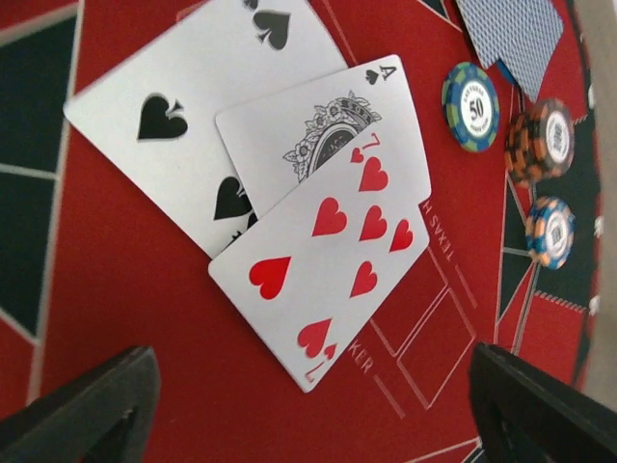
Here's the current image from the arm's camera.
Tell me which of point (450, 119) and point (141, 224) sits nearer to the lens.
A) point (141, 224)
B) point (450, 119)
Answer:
A)
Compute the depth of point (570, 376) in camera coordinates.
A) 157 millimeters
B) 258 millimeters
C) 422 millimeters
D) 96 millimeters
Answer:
B)
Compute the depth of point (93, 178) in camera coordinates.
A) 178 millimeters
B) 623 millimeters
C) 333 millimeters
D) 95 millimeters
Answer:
D)
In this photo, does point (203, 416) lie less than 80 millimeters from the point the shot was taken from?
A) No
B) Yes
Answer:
A)
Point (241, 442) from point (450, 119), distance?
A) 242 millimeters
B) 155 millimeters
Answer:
B)
